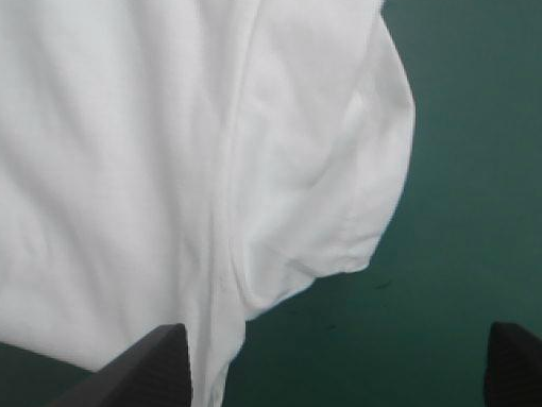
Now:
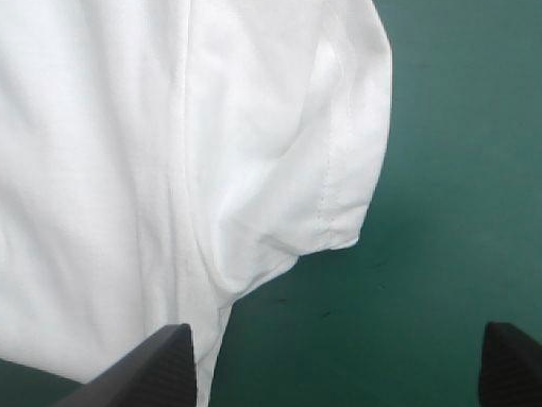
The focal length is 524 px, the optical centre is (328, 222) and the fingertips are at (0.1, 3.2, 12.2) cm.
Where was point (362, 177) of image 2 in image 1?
[379, 213]
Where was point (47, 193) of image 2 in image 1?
[93, 207]
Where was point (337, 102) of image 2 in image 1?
[363, 148]
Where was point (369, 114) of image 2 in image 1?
[390, 160]
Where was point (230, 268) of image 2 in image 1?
[257, 286]
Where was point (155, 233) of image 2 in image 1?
[195, 251]
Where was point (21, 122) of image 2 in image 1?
[74, 141]
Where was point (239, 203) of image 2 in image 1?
[270, 229]
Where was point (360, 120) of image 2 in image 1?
[382, 165]
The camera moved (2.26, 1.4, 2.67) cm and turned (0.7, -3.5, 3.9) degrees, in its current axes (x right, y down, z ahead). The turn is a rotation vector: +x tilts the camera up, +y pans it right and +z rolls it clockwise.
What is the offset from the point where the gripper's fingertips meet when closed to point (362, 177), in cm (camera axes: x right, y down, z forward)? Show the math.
In image 1: (379, 213)
Lens distortion: small
With the camera's turn undone = (379, 213) rotated by (-0.7, 3.5, -3.9) degrees = (411, 215)
Shift in x = 411 - 362 = 49 px
Pixels from centre = 411 - 328 = 83 px
Depth = (focal length × move right - pixels from centre × move ahead) / shift = (524 × 2.26 - 83 × 2.67) / 49 = (1184.24 - 221.61) / 49 = 962.63 / 49 = 19.6 cm
Right of the camera = (x - centre x) × depth / focal length = (362 - 328) × 19.6 / 524 = 1.3 cm
Down from the camera = (y - centre y) × depth / focal length = (177 - 222) × 19.6 / 524 = -1.7 cm
From the fingertips = (right, down, depth) - fingertips = (1.3, -1.7, 19.6) - (0.1, 3.2, 12.2) = (1.2, -4.9, 7.4) cm
Would the fingertips close on that exact spot? no
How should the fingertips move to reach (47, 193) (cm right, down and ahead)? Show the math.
In image 1: (93, 207)
Lens distortion: small
With the camera's turn undone = (93, 207) rotated by (-0.7, 3.5, -3.9) degrees = (130, 228)
Shift in x = 130 - 47 = 83 px
Pixels from centre = 130 - 328 = -198 px
Depth = (focal length × move right - pixels from centre × move ahead) / shift = (524 × 2.26 - (-198) × 2.67) / 83 = (1184.24 - (-528.66)) / 83 = 1712.9 / 83 = 20.6 cm
Right of the camera ≈ -10.9 cm
Down from the camera ≈ -1.1 cm
From the fingertips = (right, down, depth) - fingertips = (-10.9, -1.1, 20.6) - (0.1, 3.2, 12.2) = (-11.0, -4.3, 8.4) cm
Would the fingertips close on that exact spot? no
